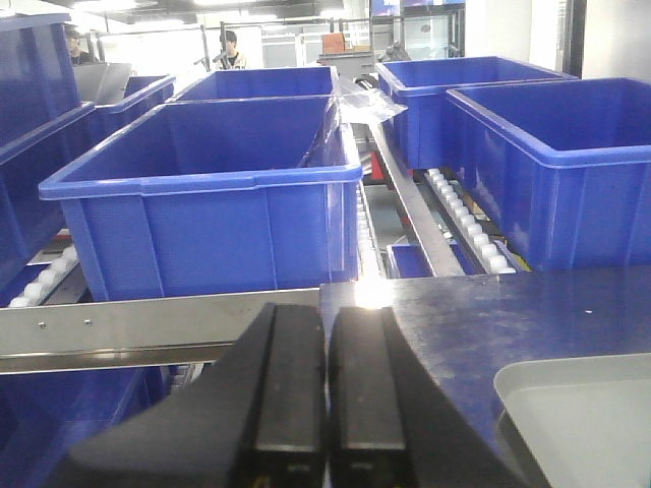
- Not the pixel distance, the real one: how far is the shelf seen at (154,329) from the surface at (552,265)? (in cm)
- They're about 49.2 cm apart.
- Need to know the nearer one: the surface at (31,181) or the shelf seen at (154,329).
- The shelf seen at (154,329) is closest.
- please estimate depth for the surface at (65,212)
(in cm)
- Around 57.0 cm.
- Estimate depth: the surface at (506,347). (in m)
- Roughly 0.440 m from the viewpoint.
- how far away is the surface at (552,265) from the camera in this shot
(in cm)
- About 61.0 cm from the camera.
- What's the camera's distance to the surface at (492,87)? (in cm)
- Close to 94.5 cm.
